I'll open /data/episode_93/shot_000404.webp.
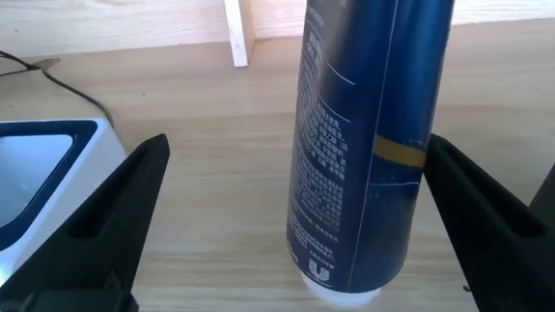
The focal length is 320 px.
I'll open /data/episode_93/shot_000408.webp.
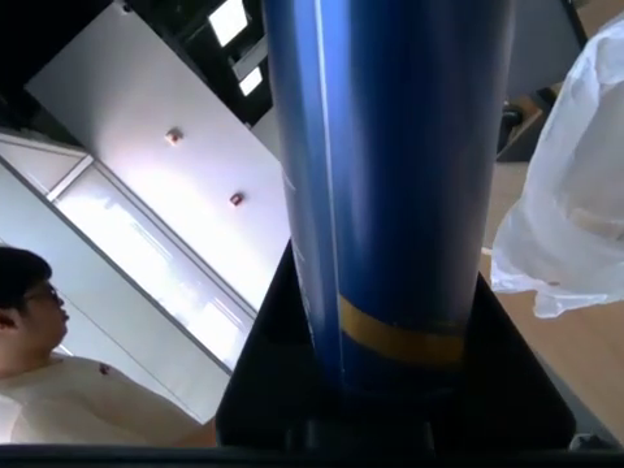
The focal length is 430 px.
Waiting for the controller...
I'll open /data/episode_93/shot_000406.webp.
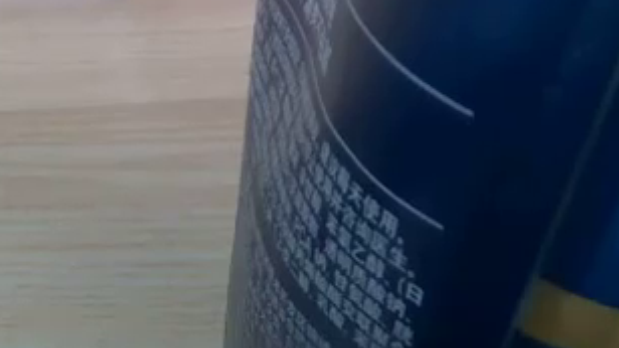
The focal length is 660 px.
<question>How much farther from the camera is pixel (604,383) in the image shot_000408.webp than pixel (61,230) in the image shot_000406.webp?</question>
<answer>94.9 cm</answer>
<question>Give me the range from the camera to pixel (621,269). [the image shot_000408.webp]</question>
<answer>35.3 cm</answer>
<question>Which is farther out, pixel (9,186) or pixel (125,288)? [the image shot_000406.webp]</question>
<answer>pixel (9,186)</answer>
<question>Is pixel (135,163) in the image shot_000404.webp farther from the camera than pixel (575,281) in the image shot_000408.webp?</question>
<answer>nope</answer>
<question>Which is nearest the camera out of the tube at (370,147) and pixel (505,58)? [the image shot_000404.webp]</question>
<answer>the tube at (370,147)</answer>
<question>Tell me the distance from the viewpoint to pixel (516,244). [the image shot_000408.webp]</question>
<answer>43.3 cm</answer>
